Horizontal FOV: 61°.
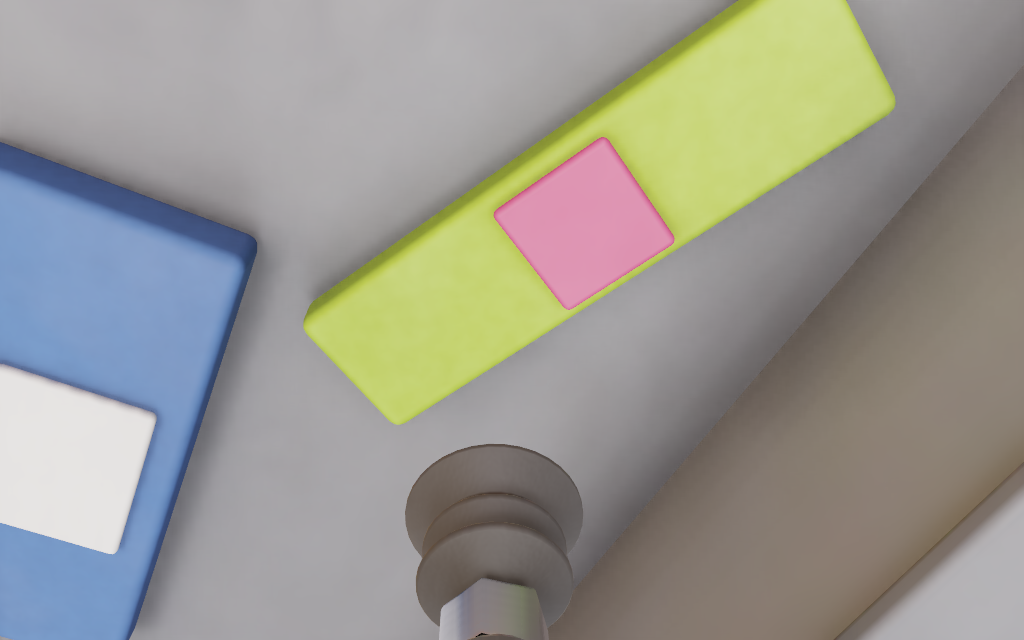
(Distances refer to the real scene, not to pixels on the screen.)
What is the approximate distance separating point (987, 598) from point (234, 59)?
0.552 feet

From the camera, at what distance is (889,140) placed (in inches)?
7.40

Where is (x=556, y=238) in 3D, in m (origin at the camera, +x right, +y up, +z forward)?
(0.009, 0.017, 0.179)

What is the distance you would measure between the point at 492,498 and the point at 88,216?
0.114m

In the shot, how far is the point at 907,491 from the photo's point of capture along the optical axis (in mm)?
154

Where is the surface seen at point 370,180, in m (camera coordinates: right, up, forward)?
(-0.031, 0.030, 0.189)

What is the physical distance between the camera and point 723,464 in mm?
209

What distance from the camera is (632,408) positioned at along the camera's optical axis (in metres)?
0.218

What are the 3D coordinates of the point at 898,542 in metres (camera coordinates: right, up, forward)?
(0.067, -0.038, 0.150)

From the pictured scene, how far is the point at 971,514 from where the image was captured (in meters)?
0.133

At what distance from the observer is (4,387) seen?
0.189m

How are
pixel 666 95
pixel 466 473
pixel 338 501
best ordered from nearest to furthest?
pixel 466 473, pixel 666 95, pixel 338 501

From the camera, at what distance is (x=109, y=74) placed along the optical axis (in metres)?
0.178

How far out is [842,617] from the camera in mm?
153

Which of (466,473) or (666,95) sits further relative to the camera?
(666,95)

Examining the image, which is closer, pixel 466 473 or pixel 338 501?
pixel 466 473

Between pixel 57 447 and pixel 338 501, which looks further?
pixel 338 501

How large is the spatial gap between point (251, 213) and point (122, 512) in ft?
0.258

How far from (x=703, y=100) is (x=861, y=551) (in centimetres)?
9.0

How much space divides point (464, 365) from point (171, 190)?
0.075 m

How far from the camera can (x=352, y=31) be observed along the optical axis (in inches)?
6.89

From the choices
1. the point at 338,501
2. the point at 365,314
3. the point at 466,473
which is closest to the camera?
the point at 466,473
